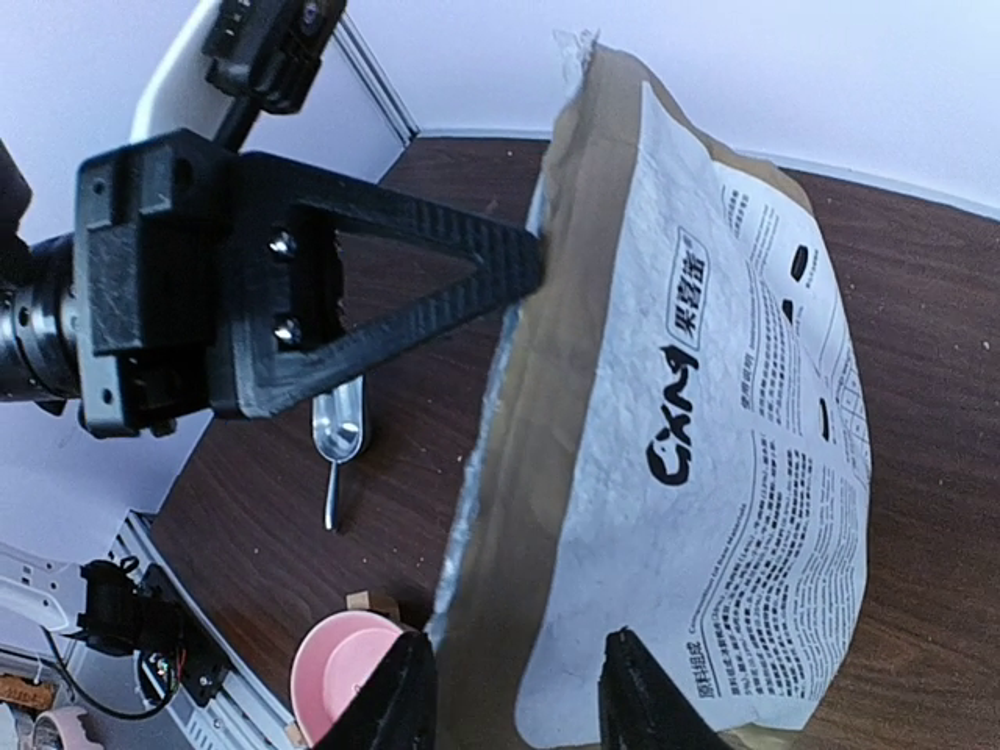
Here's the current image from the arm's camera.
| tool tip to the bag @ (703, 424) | 8.6 cm. |
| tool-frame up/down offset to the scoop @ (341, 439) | 16.5 cm down. |
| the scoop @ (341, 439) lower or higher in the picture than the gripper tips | Higher. |
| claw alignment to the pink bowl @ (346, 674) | 13.4 cm left; 28.6 cm down. |
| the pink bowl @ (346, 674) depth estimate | 36.9 cm. |
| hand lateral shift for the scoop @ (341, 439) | 16.0 cm left. |
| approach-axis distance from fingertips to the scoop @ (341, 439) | 35.2 cm. |
